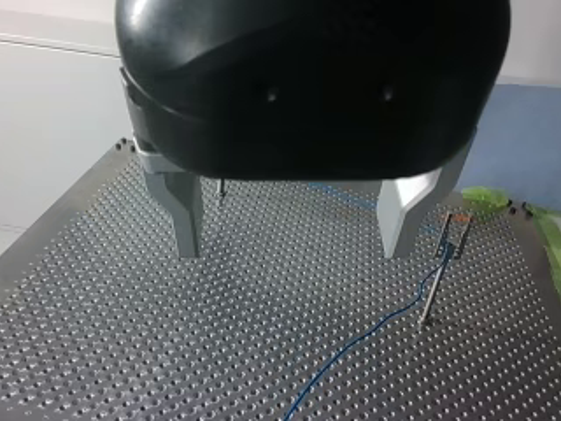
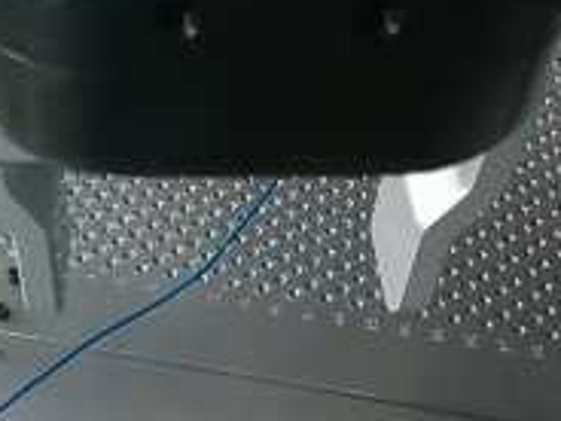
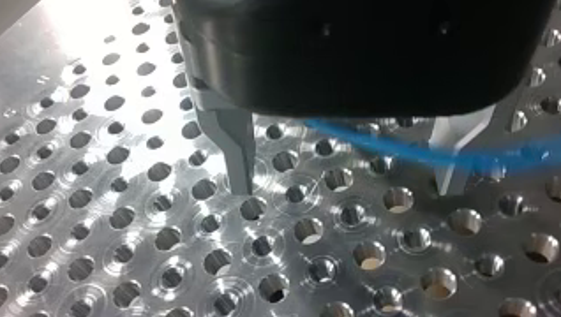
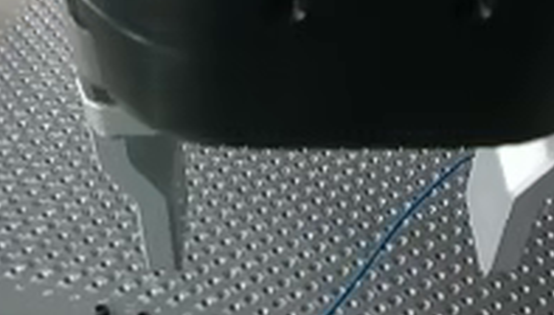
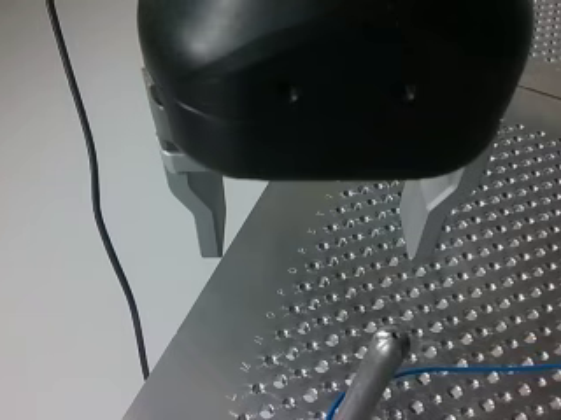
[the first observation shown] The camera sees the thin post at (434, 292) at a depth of 69.7 centimeters.
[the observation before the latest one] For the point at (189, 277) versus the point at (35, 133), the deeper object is the point at (35, 133).
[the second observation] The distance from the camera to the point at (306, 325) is 57.7 centimeters.
